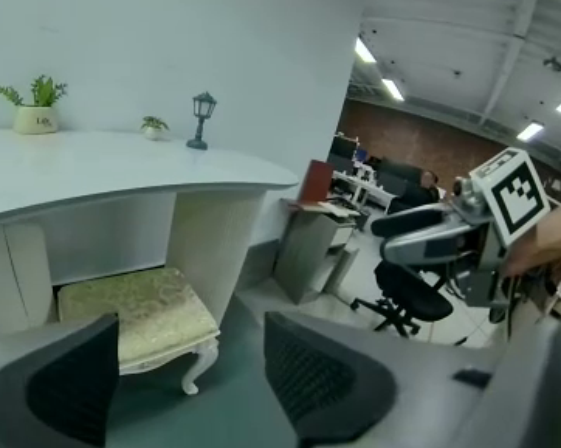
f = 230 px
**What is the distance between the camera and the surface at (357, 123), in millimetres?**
That's 6137 millimetres.

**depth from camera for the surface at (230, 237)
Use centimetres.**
Approximately 71.3 centimetres.

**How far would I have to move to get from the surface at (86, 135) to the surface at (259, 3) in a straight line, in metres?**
roughly 1.010 metres

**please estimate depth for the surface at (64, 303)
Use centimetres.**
About 39.9 centimetres.

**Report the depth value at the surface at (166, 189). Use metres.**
0.375 metres or so.

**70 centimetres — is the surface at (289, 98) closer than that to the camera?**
No

